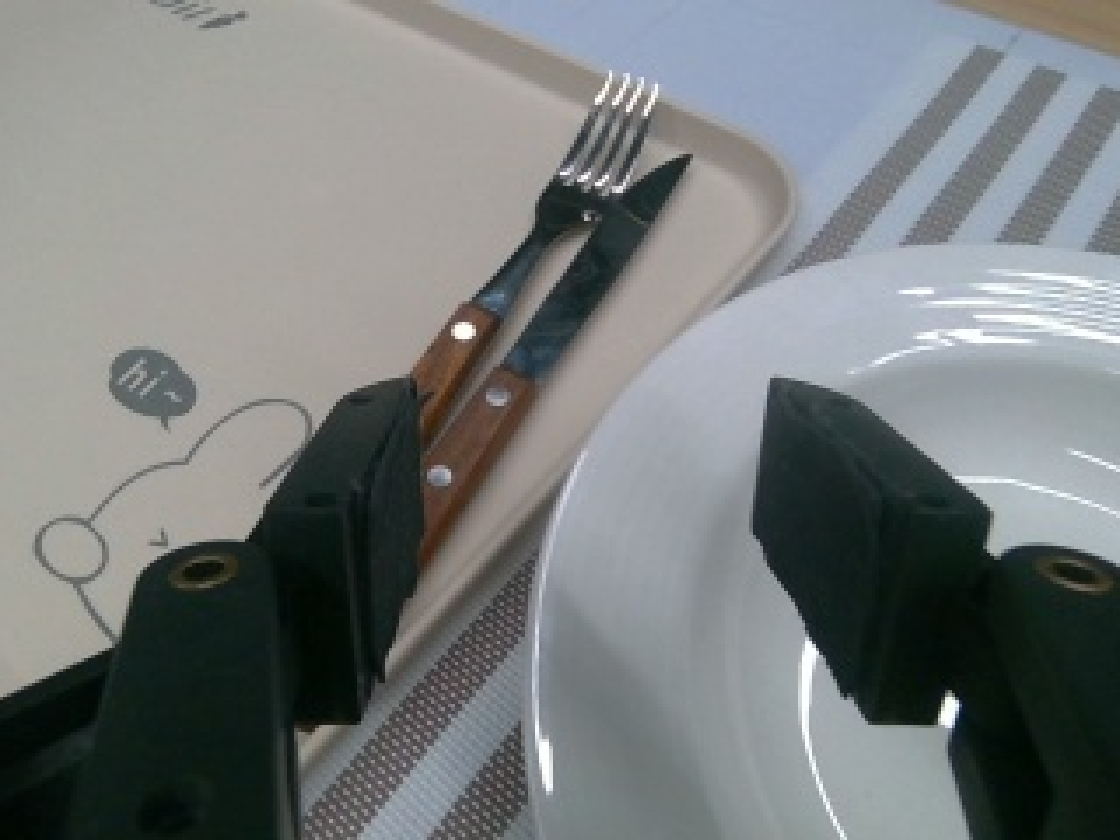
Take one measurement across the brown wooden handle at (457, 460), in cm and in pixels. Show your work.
True size ≈ 1.4 cm
Edges: (436, 446), (482, 477)
Apparent size = √((482 − 436)² + (477 − 446)²) = 55 px
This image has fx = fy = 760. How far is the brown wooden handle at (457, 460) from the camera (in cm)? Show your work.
Depth = focal length × true size ÷ apparent size = 760 × 1.4 ÷ 55 = 19.3 cm
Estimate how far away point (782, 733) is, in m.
0.148
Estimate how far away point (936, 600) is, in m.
0.072
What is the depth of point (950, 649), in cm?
7.3
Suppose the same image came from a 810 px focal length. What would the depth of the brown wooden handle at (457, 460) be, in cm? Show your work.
Depth = focal length × true size ÷ apparent size = 810 × 1.4 ÷ 55 = 20.6 cm
